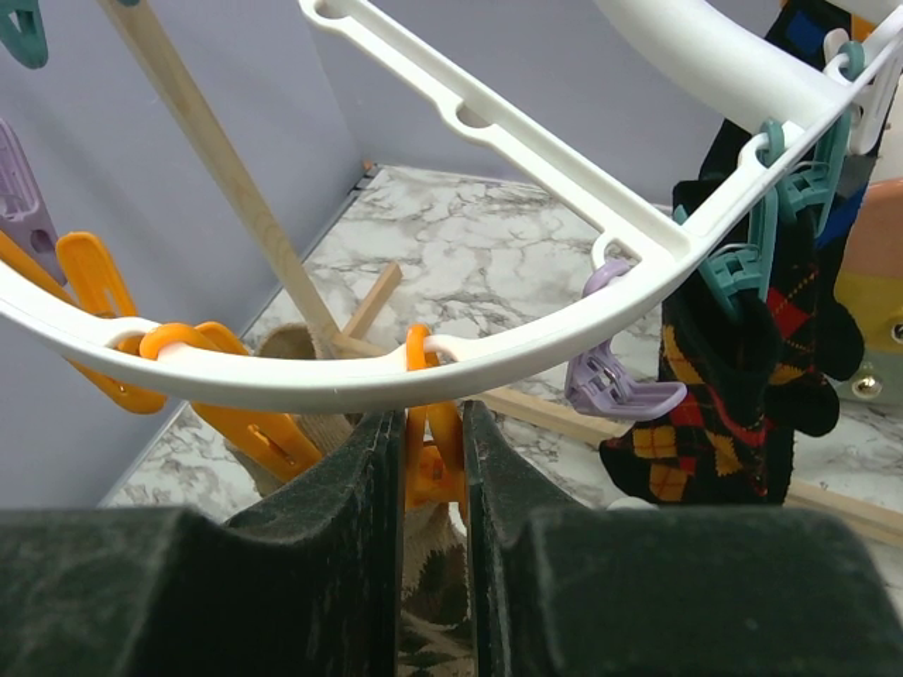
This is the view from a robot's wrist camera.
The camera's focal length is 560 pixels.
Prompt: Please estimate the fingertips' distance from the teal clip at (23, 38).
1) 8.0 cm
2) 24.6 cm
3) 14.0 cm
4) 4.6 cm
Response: 2)

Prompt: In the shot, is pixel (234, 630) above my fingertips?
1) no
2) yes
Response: 1)

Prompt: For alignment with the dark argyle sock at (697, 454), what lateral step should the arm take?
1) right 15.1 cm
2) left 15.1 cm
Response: 1)

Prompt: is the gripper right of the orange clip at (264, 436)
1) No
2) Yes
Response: 2)

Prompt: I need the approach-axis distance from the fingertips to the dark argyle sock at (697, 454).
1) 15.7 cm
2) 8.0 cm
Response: 2)

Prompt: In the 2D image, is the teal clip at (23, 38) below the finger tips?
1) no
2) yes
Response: 1)

